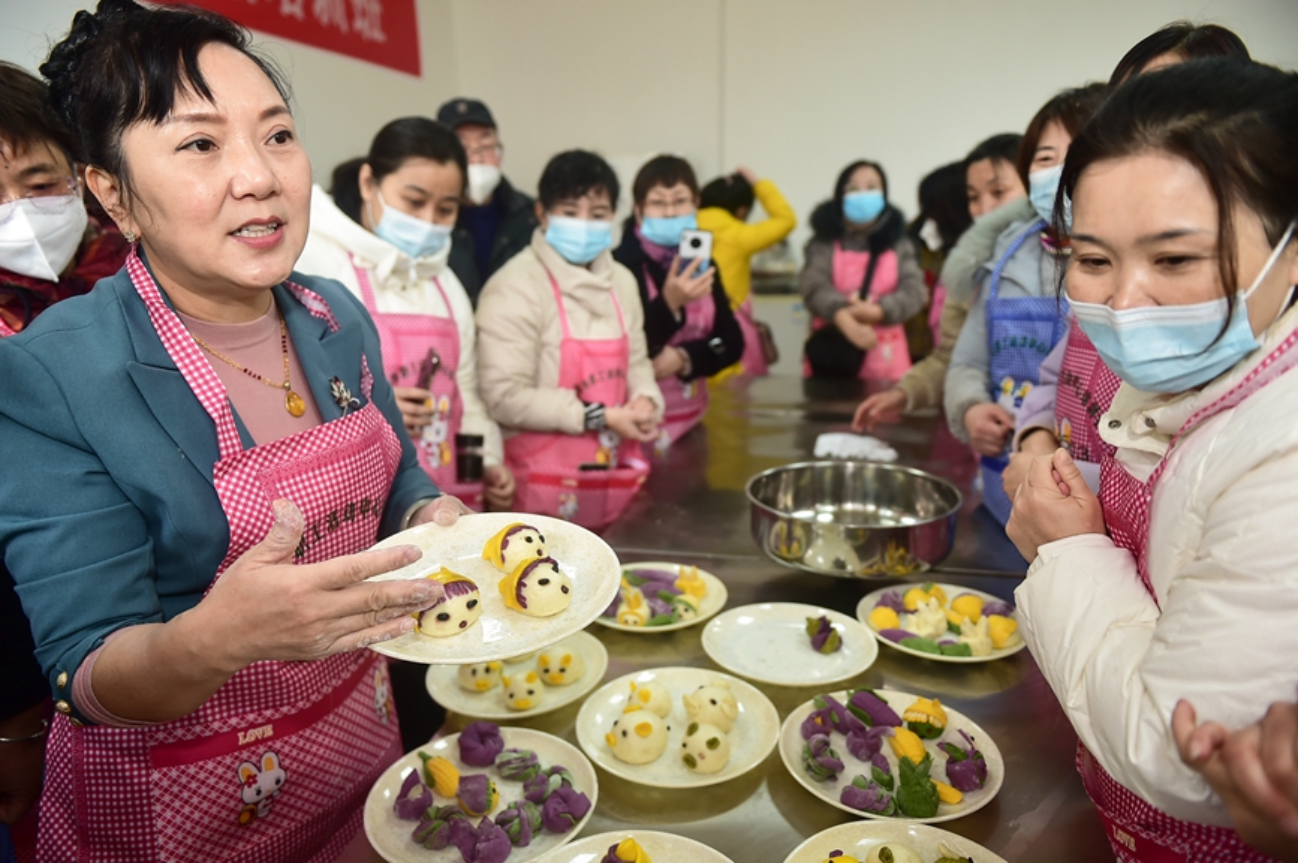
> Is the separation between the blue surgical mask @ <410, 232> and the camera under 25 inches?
No.
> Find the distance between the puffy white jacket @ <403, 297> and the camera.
64.1 inches.
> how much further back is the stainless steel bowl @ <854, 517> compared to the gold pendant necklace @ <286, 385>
19.0 inches.
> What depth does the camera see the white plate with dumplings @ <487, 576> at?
39.1 inches.
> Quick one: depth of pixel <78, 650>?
32.7 inches.
